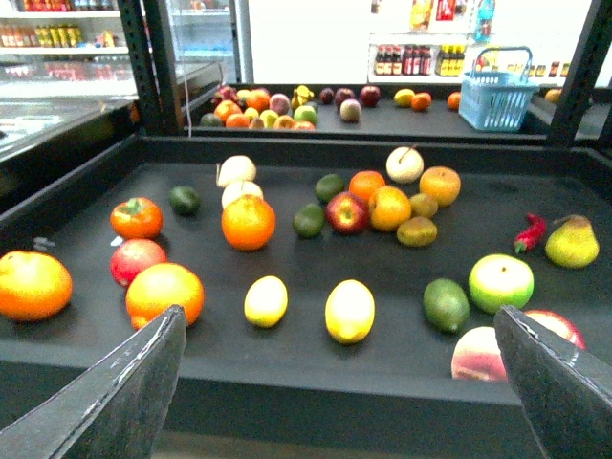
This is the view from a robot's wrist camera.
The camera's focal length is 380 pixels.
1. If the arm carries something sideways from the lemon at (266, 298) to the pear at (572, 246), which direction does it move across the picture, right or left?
right
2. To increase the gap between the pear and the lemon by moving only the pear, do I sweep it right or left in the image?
right
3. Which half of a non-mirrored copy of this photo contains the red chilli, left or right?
right
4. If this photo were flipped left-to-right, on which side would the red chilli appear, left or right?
left
